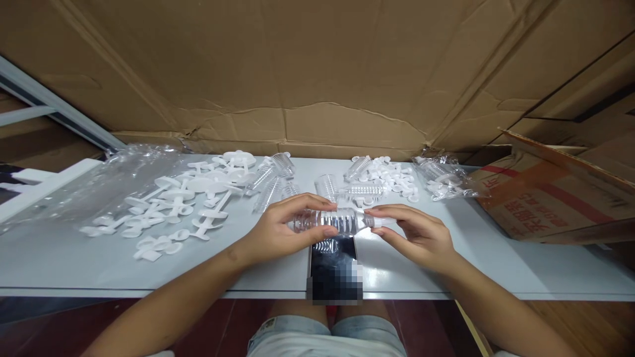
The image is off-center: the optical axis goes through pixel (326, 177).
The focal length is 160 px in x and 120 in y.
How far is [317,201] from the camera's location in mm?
176

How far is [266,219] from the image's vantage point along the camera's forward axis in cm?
17.0

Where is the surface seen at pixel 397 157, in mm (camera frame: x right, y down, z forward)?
(218, -80, 480)

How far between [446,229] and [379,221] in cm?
7.0

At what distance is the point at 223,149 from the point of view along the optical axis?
457 mm

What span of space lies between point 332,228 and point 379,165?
332 millimetres

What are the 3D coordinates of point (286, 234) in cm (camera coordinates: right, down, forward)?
(-4.2, 7.8, 16.1)

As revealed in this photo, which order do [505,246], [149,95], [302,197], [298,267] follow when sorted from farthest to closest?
[149,95], [505,246], [298,267], [302,197]

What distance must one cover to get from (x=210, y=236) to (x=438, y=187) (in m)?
0.503

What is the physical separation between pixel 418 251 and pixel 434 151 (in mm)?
406

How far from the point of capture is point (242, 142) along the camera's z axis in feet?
1.455

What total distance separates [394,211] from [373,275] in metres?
0.182

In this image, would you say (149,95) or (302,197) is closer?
(302,197)

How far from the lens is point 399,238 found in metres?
0.178

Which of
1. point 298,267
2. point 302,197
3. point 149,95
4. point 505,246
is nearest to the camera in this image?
point 302,197

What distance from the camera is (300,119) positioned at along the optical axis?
0.394m

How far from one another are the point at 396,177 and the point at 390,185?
0.148 feet

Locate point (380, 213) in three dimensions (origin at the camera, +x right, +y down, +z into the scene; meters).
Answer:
(0.060, 0.053, 0.173)

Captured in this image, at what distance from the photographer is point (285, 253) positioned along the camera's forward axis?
15.9 centimetres

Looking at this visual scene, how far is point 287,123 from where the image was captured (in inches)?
15.91

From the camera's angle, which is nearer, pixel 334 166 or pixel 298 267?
pixel 298 267

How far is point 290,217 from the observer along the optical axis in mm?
173
